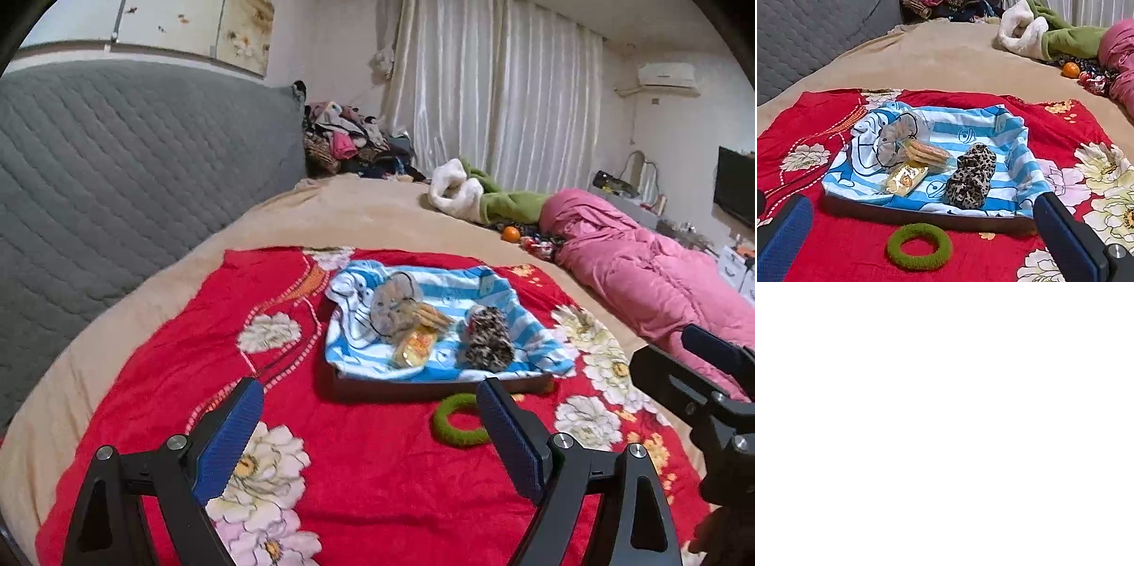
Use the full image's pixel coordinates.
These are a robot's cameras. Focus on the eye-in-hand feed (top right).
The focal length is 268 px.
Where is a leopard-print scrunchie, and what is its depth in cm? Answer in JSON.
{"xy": [971, 178], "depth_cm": 36.4}
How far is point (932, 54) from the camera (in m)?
1.06
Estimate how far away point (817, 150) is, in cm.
50.4
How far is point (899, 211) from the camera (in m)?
0.35
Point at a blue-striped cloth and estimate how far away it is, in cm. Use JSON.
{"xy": [997, 127], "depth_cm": 50.4}
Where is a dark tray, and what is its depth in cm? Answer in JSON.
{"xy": [919, 216], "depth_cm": 34.6}
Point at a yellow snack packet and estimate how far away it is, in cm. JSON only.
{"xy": [906, 180], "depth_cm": 40.5}
